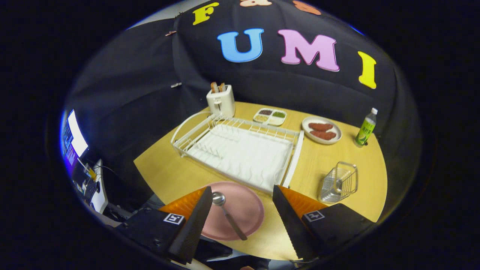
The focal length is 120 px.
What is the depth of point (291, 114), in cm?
63.2
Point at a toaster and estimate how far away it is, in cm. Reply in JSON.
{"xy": [221, 99], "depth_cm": 53.8}
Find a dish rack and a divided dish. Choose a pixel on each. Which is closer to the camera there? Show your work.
Dish rack: at (243, 150), depth ≈ 44.3 cm
Divided dish: at (270, 116), depth ≈ 60.6 cm
Compare the depths: 44.3 < 60.6
Answer: dish rack
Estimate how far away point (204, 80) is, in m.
0.849
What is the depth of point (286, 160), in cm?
37.6
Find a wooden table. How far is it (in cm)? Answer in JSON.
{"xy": [322, 165], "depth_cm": 34.9}
